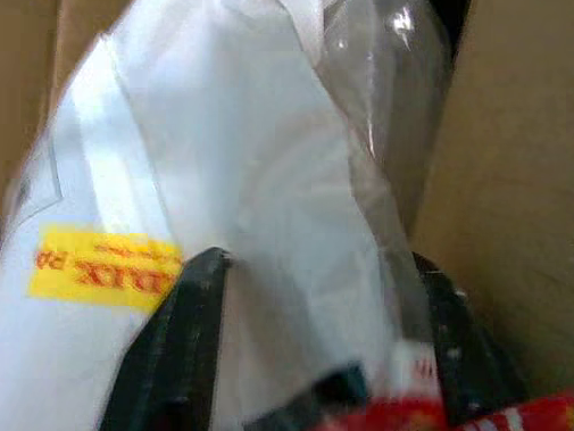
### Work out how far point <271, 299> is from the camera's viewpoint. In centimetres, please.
Measured from the camera, point <271, 299> is 10.4 cm away.

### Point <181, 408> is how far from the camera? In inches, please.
In camera coordinates, point <181, 408> has a depth of 2.8 in.

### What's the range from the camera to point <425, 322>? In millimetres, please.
Seen from the camera, point <425, 322> lies at a depth of 85 mm.

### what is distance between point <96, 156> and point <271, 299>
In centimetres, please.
The estimated distance from point <271, 299> to point <96, 156> is 6.9 cm.

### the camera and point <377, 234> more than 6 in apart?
no

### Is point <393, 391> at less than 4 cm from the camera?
no

